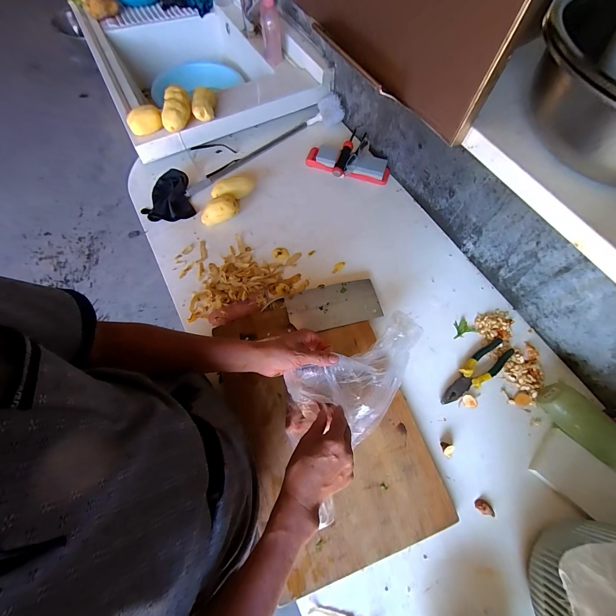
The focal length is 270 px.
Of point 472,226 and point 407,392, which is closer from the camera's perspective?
point 407,392

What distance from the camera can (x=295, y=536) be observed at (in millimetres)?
329

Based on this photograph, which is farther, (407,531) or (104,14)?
(104,14)

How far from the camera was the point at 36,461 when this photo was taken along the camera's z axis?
0.183m

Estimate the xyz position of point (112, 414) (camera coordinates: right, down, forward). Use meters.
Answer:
(-0.179, 0.098, 0.251)

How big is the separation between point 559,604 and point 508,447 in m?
0.212

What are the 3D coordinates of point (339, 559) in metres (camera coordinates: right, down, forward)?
(0.052, 0.416, 0.454)

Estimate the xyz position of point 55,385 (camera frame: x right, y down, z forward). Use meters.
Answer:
(-0.197, 0.060, 0.213)

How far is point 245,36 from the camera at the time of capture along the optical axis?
3.305ft

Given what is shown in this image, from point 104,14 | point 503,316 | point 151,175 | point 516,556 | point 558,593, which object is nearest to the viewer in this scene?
point 558,593

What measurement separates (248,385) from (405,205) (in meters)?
0.628

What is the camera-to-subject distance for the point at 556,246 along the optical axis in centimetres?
50.6

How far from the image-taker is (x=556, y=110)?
212 mm

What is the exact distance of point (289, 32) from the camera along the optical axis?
35.09 inches

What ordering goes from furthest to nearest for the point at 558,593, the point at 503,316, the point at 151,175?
the point at 151,175 → the point at 503,316 → the point at 558,593

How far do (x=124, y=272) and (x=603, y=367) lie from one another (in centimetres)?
199.2

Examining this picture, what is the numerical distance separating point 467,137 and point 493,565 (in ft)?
2.144

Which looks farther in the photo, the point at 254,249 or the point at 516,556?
the point at 254,249

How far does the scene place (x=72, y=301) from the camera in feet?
1.094

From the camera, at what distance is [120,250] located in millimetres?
1655

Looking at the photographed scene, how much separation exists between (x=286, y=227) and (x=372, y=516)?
2.134ft

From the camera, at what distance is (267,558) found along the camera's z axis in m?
0.314

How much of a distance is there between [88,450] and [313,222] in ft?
2.133
